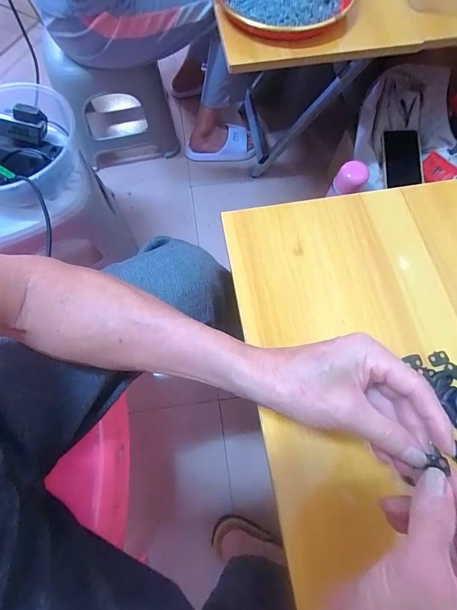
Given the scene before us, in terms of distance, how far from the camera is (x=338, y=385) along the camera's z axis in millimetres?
249

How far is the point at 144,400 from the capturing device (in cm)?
81.4

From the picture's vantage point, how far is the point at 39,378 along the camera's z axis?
1.218 ft

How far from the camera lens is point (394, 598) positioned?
0.209 meters

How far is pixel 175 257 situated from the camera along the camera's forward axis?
1.160 feet

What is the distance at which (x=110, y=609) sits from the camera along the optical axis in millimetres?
352

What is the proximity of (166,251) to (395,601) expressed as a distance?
1.001ft

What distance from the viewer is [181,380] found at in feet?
2.695

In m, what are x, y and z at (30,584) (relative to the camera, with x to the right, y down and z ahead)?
(-0.190, 0.264, 0.352)

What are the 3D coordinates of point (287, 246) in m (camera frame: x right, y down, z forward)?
(0.065, -0.066, 0.378)

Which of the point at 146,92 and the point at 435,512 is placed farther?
the point at 146,92

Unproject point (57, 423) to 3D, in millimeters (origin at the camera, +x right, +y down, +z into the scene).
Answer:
(-200, 135, 409)

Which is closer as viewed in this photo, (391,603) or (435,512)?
(391,603)

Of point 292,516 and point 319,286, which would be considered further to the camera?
point 319,286

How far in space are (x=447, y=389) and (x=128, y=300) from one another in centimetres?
30.4

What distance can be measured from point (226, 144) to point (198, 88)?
0.970ft

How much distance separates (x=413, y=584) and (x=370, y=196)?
34.1 cm

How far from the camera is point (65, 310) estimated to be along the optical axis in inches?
11.57

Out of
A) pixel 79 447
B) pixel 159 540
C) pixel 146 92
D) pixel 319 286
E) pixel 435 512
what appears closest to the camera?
pixel 435 512

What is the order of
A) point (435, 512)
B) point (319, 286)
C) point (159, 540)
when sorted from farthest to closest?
point (159, 540), point (319, 286), point (435, 512)

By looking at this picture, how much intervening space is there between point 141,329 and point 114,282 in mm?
55

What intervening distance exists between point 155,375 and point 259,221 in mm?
546

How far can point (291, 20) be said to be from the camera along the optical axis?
18.86 inches
